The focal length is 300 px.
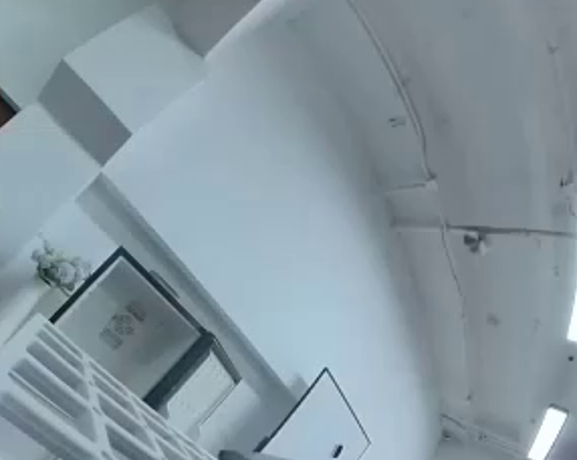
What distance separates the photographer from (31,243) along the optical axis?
86.8cm

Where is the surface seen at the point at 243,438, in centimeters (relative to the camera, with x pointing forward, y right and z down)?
(169.1, -20.6, 134.0)

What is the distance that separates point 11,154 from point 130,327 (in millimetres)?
823

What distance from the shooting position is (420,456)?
3624 millimetres

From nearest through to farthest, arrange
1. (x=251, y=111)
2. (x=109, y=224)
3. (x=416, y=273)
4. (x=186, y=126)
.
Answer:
(x=109, y=224)
(x=186, y=126)
(x=251, y=111)
(x=416, y=273)

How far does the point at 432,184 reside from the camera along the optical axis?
2.171 metres

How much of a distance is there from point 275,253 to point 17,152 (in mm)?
1355

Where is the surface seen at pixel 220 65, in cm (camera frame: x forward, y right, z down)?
(159.5, -30.0, -88.7)

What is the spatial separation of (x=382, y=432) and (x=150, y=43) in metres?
3.482

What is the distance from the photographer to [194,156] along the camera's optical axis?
1.435m

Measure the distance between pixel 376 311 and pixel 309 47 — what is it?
76.42 inches

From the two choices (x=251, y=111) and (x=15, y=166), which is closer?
(x=15, y=166)

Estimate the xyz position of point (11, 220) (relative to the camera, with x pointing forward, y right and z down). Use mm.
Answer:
(813, -972, -94)

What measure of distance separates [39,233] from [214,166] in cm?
88.2

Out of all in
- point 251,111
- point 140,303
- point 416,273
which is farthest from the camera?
point 416,273

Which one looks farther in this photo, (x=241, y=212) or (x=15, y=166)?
(x=241, y=212)

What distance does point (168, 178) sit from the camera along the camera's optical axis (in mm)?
1329

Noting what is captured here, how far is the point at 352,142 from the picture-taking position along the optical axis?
91.48 inches

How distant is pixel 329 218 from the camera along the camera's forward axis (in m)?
2.093

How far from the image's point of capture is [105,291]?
920mm

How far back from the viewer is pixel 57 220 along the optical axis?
3.519ft

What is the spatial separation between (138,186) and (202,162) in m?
0.356

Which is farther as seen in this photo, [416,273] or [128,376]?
[416,273]
